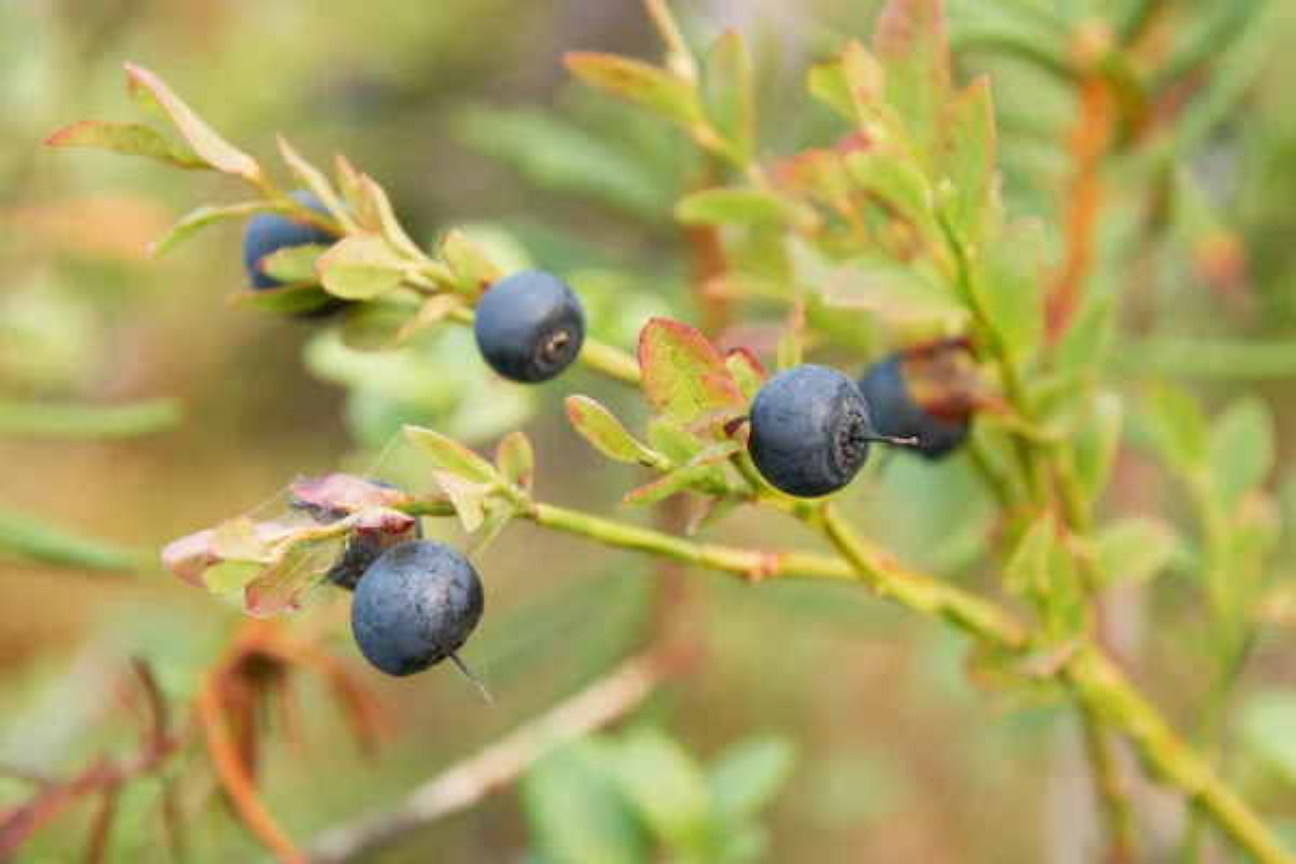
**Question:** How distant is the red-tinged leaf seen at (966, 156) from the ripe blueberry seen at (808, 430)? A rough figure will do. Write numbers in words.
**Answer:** Three centimetres

